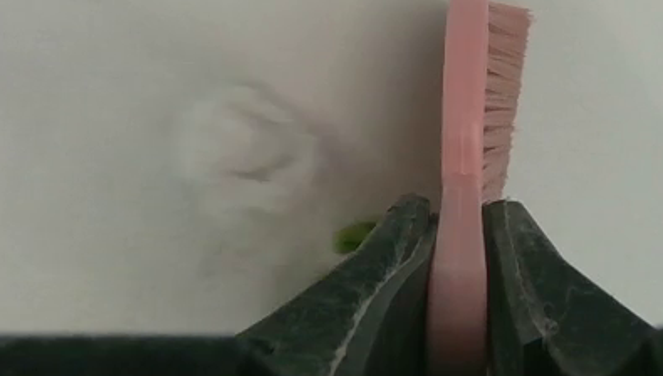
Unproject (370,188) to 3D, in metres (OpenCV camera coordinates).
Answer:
(0.014, 0.000, 0.260)

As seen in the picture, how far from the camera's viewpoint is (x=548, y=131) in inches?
11.12

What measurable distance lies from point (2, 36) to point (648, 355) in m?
0.21

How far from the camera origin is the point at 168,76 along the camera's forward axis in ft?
0.73

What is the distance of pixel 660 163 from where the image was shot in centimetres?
31.2

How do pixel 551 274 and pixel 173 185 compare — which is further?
pixel 173 185

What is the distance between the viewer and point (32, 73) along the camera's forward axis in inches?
8.33

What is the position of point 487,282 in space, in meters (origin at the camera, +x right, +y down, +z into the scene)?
(0.023, 0.014, 0.105)

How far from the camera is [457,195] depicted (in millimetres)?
122

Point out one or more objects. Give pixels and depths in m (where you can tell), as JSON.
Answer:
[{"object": "white scrap", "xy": [250, 150], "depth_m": 0.239}, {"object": "green scrap", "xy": [354, 239]}, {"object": "pink hand brush", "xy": [477, 88]}]

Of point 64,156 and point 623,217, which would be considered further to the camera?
point 623,217

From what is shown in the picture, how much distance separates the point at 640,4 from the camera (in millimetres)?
283

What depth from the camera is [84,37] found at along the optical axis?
213 mm

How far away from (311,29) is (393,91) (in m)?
0.04

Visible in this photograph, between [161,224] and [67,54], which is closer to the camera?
[67,54]

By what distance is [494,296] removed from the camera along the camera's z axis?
9.8 centimetres

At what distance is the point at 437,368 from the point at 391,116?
157 mm
